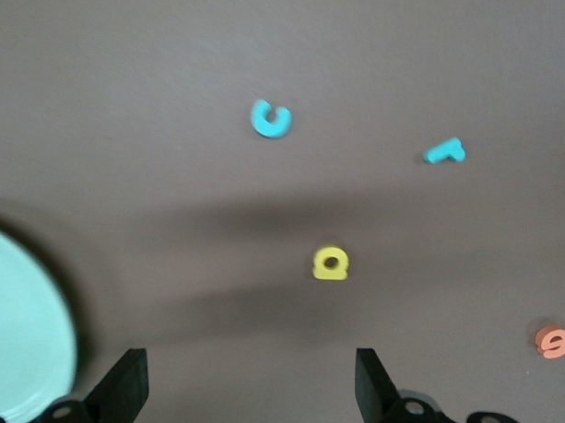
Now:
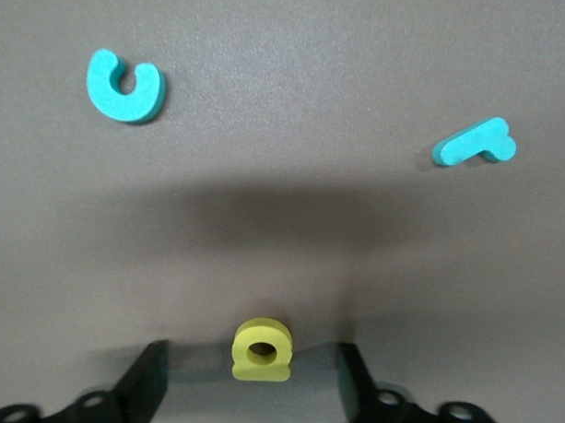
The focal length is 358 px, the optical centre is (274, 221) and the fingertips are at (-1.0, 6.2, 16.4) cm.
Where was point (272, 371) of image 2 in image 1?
[337, 274]
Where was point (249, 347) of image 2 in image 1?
[324, 259]
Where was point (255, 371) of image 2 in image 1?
[327, 274]
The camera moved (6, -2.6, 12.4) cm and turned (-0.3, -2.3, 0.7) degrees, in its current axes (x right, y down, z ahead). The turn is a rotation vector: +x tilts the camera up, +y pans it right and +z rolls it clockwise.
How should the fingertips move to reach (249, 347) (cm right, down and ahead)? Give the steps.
Match in image 1: (324, 259)
Lens distortion: small
Corrected for the turn = (324, 259) rotated by (0.3, 2.3, -0.7) degrees = (339, 257)
Parallax in x = 339 - 249 = 90 px
Pixels from centre = 339 - 274 = 65 px
Depth = (focal length * move right - pixels from centre * move ahead) / parallax = (358 * 6 - 65 * 12.4) / 90 = (2148 - 806) / 90 = 1342 / 90 = 14.9 cm
Right of the camera = (x - centre x) * depth / focal length = (249 - 274) * 14.9 / 358 = -1.0 cm
Down from the camera = (y - centre y) * depth / focal length = (347 - 221) * 14.9 / 358 = 5.2 cm
From the fingertips = (right, down, depth) - fingertips = (-1.0, 5.2, 14.9) - (-1.0, 6.2, 16.4) = (0.0, -1.0, -1.5) cm
Between the fingers? maybe
